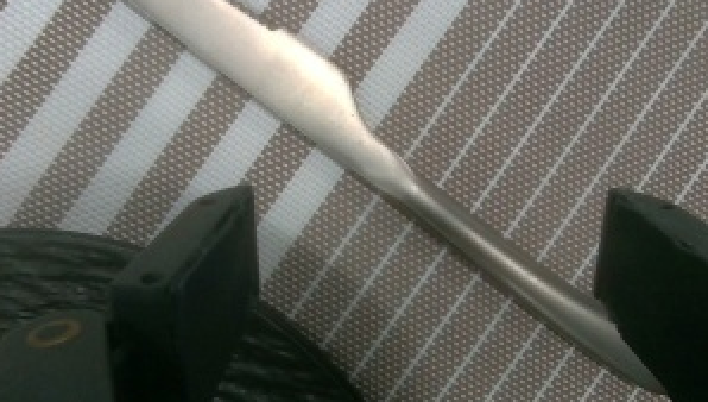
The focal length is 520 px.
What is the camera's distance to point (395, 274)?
0.514 ft

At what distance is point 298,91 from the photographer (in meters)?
0.149

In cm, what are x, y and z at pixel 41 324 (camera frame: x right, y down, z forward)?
(-4.0, 1.6, 6.8)

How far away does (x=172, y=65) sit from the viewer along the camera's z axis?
0.148m

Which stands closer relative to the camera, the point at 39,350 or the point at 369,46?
the point at 39,350

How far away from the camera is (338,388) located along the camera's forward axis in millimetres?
134

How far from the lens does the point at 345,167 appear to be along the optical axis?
15.3cm

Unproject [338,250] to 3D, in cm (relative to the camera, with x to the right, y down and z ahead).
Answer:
(-0.4, 1.5, 15.6)

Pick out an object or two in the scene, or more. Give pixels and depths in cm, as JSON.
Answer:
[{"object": "silver table knife", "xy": [329, 103], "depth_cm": 14.9}, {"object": "striped placemat", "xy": [649, 39], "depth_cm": 15.3}]

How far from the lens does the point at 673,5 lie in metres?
0.152

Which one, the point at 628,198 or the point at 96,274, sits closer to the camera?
the point at 628,198

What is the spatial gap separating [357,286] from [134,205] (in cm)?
6.9

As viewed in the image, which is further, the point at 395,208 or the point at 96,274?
the point at 395,208

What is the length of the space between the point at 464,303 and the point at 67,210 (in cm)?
11.9

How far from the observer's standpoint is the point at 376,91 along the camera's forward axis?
0.496ft

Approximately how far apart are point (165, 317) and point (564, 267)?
0.129m

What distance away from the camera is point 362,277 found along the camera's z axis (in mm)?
156

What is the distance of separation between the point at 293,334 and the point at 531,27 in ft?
0.365
